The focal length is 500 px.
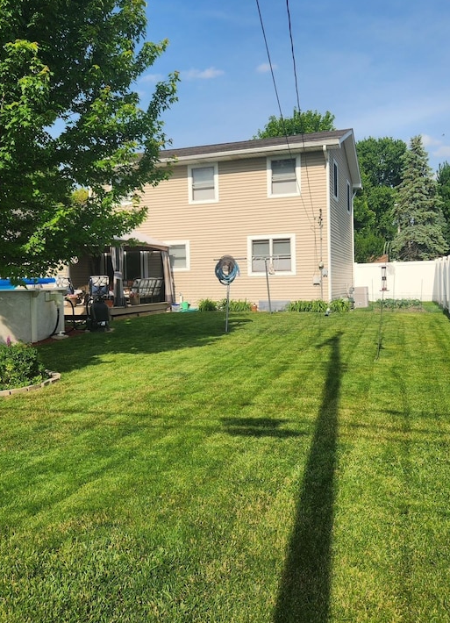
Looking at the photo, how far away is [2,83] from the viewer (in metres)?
5.71

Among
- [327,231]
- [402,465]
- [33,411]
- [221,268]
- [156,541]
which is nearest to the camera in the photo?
[156,541]

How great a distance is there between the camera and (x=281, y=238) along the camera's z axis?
17.4 meters

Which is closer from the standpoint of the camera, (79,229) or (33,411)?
(33,411)

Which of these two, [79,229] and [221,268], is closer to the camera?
[79,229]

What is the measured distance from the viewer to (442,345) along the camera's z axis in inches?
364

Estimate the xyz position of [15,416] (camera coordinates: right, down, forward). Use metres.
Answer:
(-2.25, 1.12, 5.35)

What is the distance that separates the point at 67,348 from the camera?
32.1 feet

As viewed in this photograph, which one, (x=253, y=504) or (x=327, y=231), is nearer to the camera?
(x=253, y=504)

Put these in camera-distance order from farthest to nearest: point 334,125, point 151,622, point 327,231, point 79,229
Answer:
1. point 334,125
2. point 327,231
3. point 79,229
4. point 151,622

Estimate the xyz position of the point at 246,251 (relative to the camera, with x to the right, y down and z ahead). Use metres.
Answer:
(0.75, -2.16, 17.77)

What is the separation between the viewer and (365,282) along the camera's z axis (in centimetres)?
2429

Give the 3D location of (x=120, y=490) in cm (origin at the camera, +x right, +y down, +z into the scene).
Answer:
(-72, 123, 346)

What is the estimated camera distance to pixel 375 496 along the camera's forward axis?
10.9 ft

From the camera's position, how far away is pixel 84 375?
728 cm

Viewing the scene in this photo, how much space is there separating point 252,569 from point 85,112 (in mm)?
6678

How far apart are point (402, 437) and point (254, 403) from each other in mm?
1709

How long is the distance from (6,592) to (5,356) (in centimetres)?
467

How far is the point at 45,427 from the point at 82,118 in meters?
4.39

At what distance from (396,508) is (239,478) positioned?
106 cm

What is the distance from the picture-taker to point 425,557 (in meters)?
2.65

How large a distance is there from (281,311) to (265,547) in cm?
1392

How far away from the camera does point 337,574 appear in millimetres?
2525
